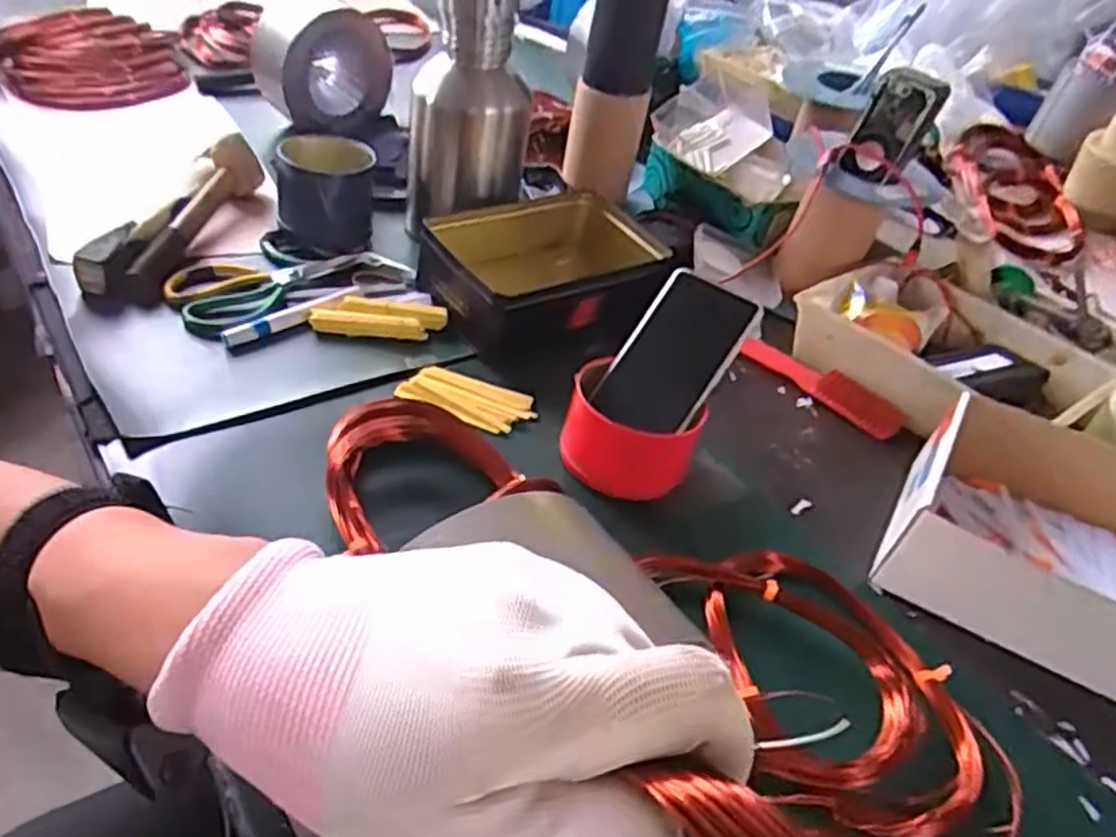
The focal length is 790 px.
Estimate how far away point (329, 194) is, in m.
0.774
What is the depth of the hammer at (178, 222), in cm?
80.4
